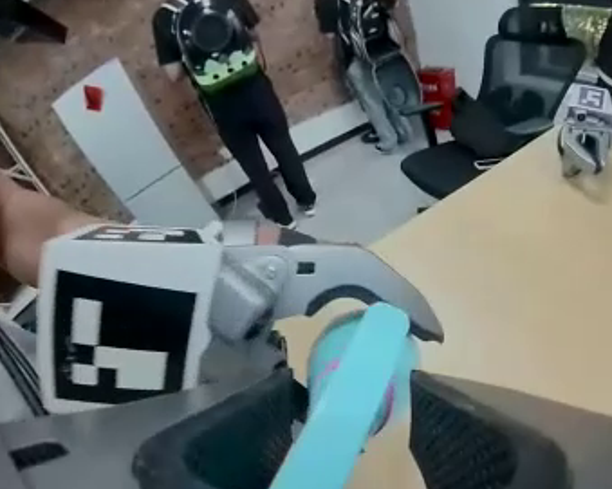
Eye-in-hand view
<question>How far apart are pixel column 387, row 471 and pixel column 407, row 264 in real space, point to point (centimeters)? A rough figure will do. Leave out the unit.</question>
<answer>30</answer>
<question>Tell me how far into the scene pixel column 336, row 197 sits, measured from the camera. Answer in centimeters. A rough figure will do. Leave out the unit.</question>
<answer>207</answer>
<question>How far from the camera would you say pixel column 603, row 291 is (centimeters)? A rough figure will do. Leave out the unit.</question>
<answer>24</answer>
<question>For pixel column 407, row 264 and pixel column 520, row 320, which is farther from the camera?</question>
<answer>pixel column 407, row 264</answer>
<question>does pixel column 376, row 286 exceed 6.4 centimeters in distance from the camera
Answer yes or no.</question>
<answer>Yes</answer>
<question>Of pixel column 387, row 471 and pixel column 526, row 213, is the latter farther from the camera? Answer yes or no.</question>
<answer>Yes</answer>
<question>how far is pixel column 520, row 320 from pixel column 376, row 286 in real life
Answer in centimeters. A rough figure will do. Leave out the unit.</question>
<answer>30</answer>
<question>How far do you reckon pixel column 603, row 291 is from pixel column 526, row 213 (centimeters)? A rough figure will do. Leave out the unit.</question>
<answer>19</answer>
